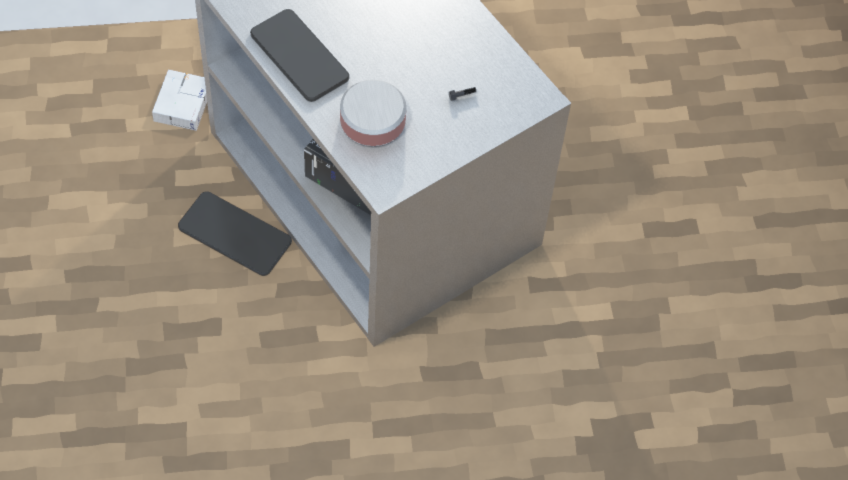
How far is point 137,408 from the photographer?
236.8cm

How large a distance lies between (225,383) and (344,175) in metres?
0.42

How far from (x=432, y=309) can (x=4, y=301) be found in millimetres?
621

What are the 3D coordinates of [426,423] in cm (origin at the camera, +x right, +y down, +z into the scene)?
(0.4, 25.8, 237.5)

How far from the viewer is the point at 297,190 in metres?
2.54

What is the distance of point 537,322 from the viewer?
8.078 feet

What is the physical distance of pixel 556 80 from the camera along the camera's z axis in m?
2.68

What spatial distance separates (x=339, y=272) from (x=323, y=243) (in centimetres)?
5.4

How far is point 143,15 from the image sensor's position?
3542 mm

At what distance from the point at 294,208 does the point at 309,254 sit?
0.270ft

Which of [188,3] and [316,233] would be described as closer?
[316,233]

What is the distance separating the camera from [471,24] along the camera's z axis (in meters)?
2.26

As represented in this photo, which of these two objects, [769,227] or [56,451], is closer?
[56,451]

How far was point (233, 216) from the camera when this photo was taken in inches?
99.23

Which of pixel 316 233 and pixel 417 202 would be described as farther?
pixel 316 233

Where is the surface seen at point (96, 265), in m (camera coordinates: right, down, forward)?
(-0.482, 0.037, 2.479)

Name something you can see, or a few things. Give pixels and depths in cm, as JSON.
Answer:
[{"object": "phone", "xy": [235, 233], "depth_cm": 250.6}, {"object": "can", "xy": [373, 112], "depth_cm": 214.3}]

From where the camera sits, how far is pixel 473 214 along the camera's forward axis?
7.503ft
